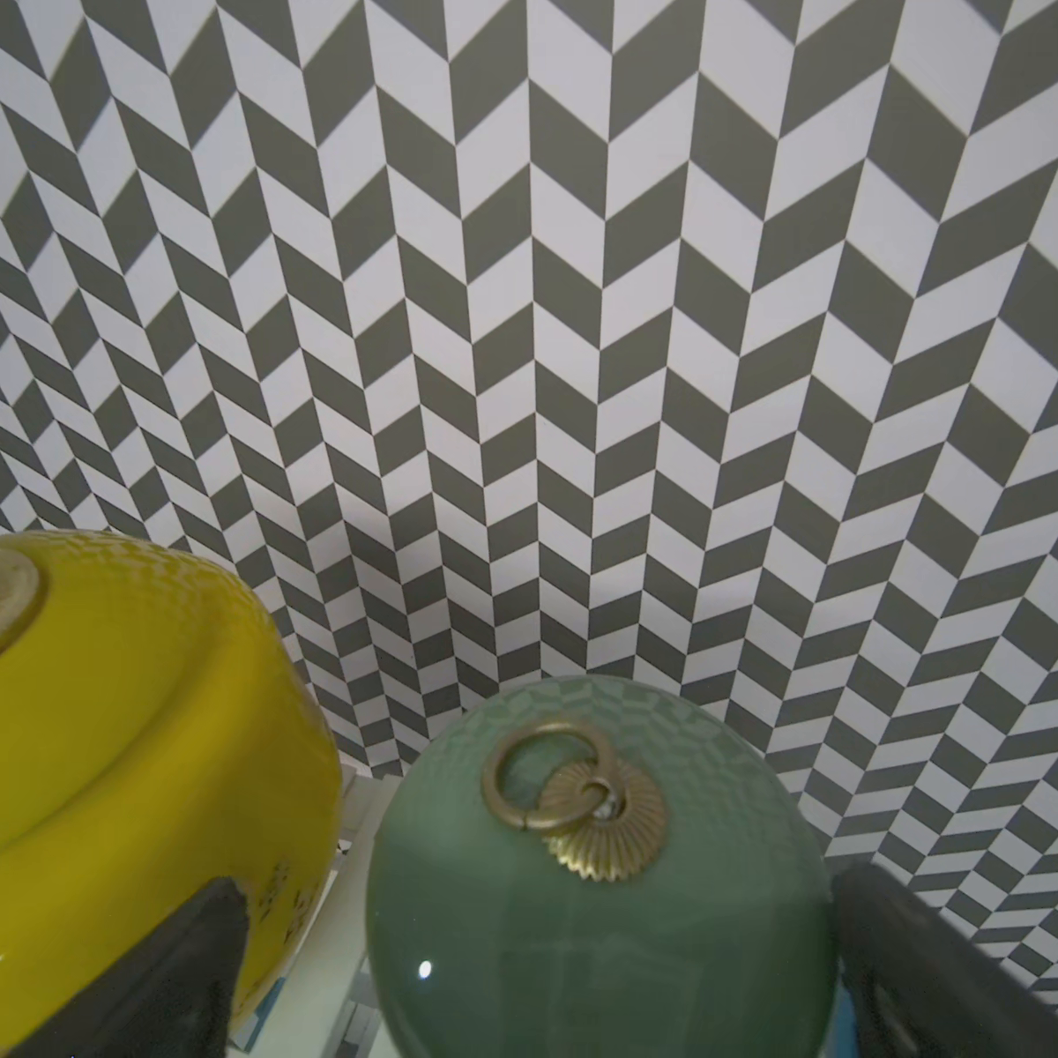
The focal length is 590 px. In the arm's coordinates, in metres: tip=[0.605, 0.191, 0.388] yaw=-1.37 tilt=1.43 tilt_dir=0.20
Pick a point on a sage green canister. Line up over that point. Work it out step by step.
Sage green canister: pixel (533, 960)
Spot straight below the gripper: (532, 895)
Error right in the image: about -0.001 m
Error up in the image: about -0.013 m
Image right, in the arm's axes = (cos(yaw), sin(yaw)) = (cos(-1.37), sin(-1.37)) = (0.199, -0.980)
Image up, in the arm's axes = (-sin(yaw), cos(yaw)) = (0.980, 0.199)
Move = error right * image right + error up * image up = -0.001 * (0.199, -0.980) + (-0.013) * (0.980, 0.199) = (-0.013, -0.002) m
New position = tip + move = (0.605, 0.191) + (-0.013, -0.002) = (0.592, 0.189) m
Length of the move = sqrt((-0.013)^2 + (-0.002)^2) = 0.013 m
Lined up to begin with (within 0.02 m)? 0.013 < 0.02, so yes
